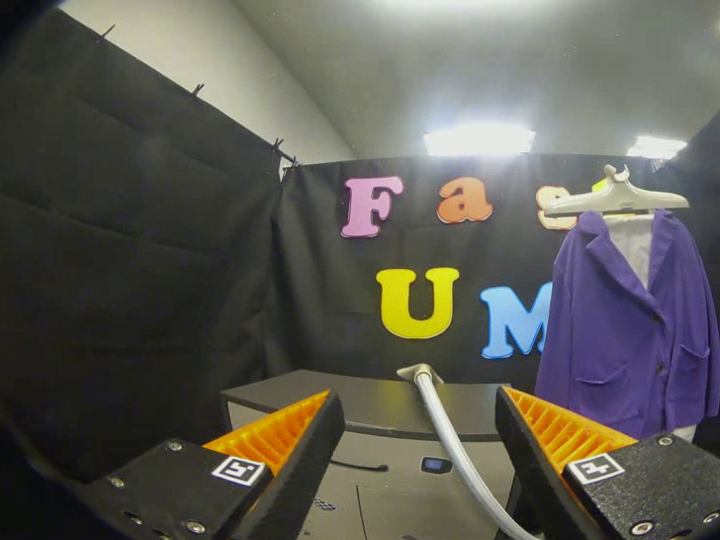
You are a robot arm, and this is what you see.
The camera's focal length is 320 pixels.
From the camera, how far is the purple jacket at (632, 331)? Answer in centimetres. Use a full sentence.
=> Relative to the camera, the purple jacket at (632, 331) sits at a depth of 45.8 centimetres.
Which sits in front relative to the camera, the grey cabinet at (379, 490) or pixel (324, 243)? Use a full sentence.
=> In the depth comparison of the grey cabinet at (379, 490) and pixel (324, 243), the closer one is the grey cabinet at (379, 490).
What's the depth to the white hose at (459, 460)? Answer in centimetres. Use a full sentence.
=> The estimated depth of the white hose at (459, 460) from the camera is 34.9 centimetres.
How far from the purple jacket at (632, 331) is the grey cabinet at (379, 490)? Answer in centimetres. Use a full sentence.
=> The grey cabinet at (379, 490) and the purple jacket at (632, 331) are 56.9 centimetres apart.
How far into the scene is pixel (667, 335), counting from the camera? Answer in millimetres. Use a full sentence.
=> In this image, the depth of pixel (667, 335) is roughly 411 millimetres.
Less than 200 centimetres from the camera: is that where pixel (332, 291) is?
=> yes
